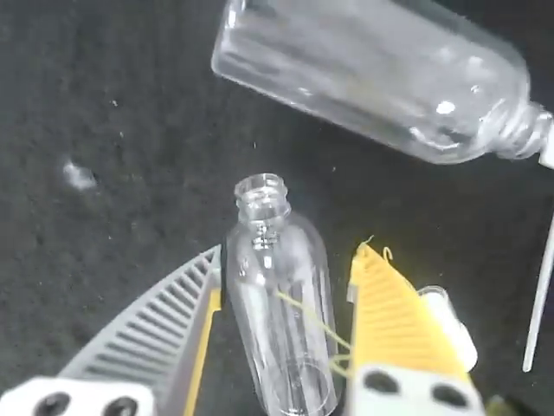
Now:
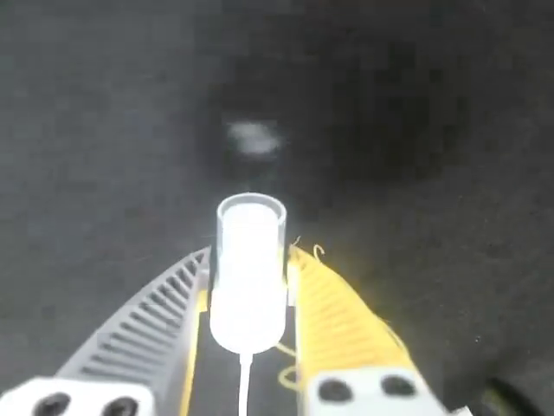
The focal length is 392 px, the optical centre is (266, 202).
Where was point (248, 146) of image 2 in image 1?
[77, 184]
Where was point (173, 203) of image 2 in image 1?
[15, 210]
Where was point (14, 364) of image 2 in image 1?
out of view
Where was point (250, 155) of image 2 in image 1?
[78, 191]
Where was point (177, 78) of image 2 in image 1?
[30, 127]
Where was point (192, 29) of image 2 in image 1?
[44, 100]
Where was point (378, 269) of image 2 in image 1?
hidden
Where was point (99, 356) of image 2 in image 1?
on the gripper
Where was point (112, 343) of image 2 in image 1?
on the gripper
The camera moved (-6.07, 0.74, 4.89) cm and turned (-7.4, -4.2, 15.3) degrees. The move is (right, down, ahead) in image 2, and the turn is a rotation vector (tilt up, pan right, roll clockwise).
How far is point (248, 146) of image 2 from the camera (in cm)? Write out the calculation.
In image 1: (77, 184)
Lens distortion: small
Without the rotation = (77, 184) rotated by (7.4, 4.2, -15.3) degrees = (105, 181)
Shift in x = 105 - 248 = -143 px
Pixels from centre = 105 - 266 = -161 px
Depth = (focal length * move right - pixels from centre * move ahead) / shift = (392 * (-6.07) - (-161) * 4.89) / (-143) = (-2379.44 - (-787.29)) / (-143) = -1592.15 / (-143) = 11.1 cm
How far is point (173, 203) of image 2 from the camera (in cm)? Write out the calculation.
In image 1: (15, 210)
Lens distortion: small
Without the rotation = (15, 210) rotated by (7.4, 4.2, -15.3) degrees = (58, 220)
Shift in x = 58 - 173 = -115 px
Pixels from centre = 58 - 266 = -208 px
Depth = (focal length * move right - pixels from centre * move ahead) / shift = (392 * (-6.07) - (-208) * 4.89) / (-115) = (-2379.44 - (-1017.12)) / (-115) = -1362.32 / (-115) = 11.8 cm
